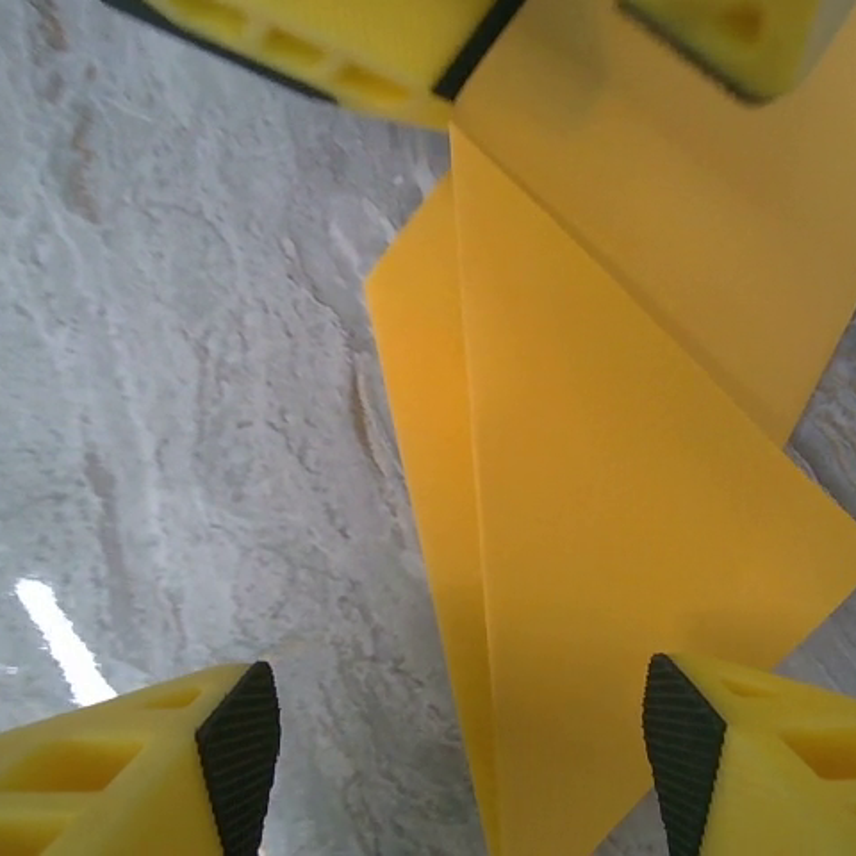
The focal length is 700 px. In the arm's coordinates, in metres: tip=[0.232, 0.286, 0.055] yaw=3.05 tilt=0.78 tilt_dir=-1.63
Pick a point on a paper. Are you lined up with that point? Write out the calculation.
Paper: at (630, 484)
Going straight down, the gripper lands at: (469, 687)
Error right in the image: about 0.032 m
Error up in the image: about 0.036 m
Image right, in the arm's axes = (cos(yaw), sin(yaw)) = (cos(3.05), sin(3.05)) = (-0.996, 0.091)
Image up, in the arm's axes = (-sin(yaw), cos(yaw)) = (-0.091, -0.996)
Move = error right * image right + error up * image up = 0.032 * (-0.996, 0.091) + 0.036 * (-0.091, -0.996) = (-0.035, -0.033) m
Goal = tip + move = (0.232, 0.286) + (-0.035, -0.033) = (0.197, 0.253) m
Distance to move = sqrt((-0.035)^2 + (-0.033)^2) = 0.048 m
Lined up (within 0.02 m)? 0.048 >= 0.02, so no
